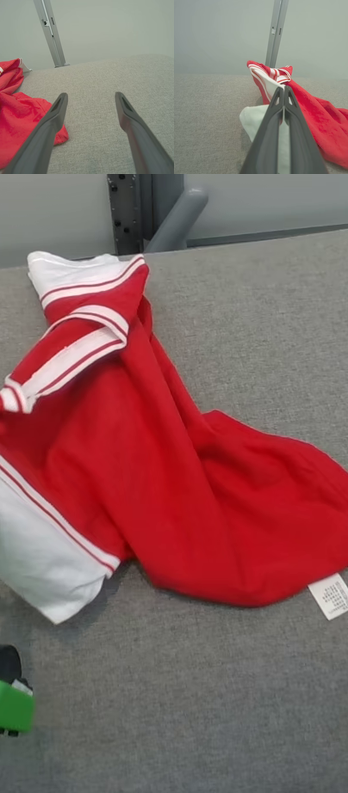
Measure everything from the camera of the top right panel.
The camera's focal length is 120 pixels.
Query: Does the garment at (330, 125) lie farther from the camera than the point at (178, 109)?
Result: No
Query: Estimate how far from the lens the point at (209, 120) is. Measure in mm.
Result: Approx. 233 millimetres
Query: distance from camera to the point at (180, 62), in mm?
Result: Approx. 642 millimetres
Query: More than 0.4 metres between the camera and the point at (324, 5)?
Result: Yes
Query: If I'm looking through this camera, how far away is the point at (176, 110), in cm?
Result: Approx. 24.5 centimetres
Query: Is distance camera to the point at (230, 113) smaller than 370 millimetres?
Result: Yes
